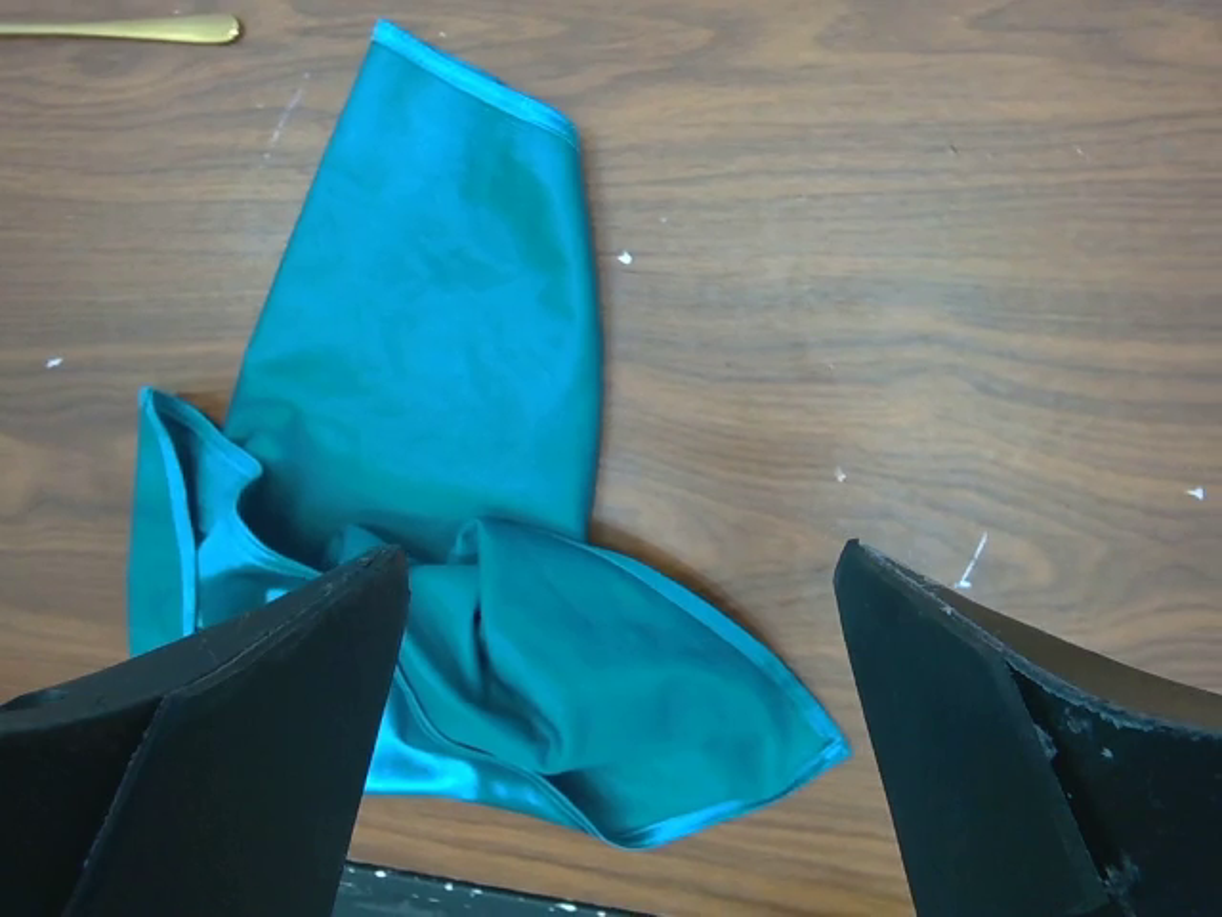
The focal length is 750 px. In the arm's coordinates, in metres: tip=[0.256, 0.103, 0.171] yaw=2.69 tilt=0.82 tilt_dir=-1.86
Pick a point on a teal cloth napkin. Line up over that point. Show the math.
Teal cloth napkin: at (413, 409)
Going straight down, the gripper lands at: (693, 486)
Offset right in the picture ≈ -0.115 m
Offset up in the picture ≈ 0.032 m
Picture right, in the arm's axes = (cos(yaw), sin(yaw)) = (cos(2.69), sin(2.69)) = (-0.900, 0.436)
Picture up, in the arm's axes = (-sin(yaw), cos(yaw)) = (-0.436, -0.900)
Move = offset right × picture right + offset up × picture up = -0.115 × (-0.900, 0.436) + 0.032 × (-0.436, -0.900) = (0.090, -0.079) m
Goal = tip + move = (0.256, 0.103) + (0.090, -0.079) = (0.346, 0.024) m
Length of the move = √(0.090² + (-0.079)²) = 0.120 m
Lined up before moving (within 0.02 m)? 0.120 ≥ 0.02, so no
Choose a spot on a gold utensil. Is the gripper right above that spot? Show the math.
Gold utensil: at (176, 33)
Going straight down, the gripper lands at: (693, 486)
Offset right in the picture ≈ -0.223 m
Offset up in the picture ≈ 0.194 m
Picture right, in the arm's axes = (cos(yaw), sin(yaw)) = (cos(2.69), sin(2.69)) = (-0.900, 0.436)
Picture up, in the arm's axes = (-sin(yaw), cos(yaw)) = (-0.436, -0.900)
Move = offset right × picture right + offset up × picture up = -0.223 × (-0.900, 0.436) + 0.194 × (-0.436, -0.900) = (0.116, -0.272) m
Goal = tip + move = (0.256, 0.103) + (0.116, -0.272) = (0.372, -0.169) m
Length of the move = √(0.116² + (-0.272)²) = 0.296 m
Lined up (within 0.02 m)? 0.296 ≥ 0.02, so no
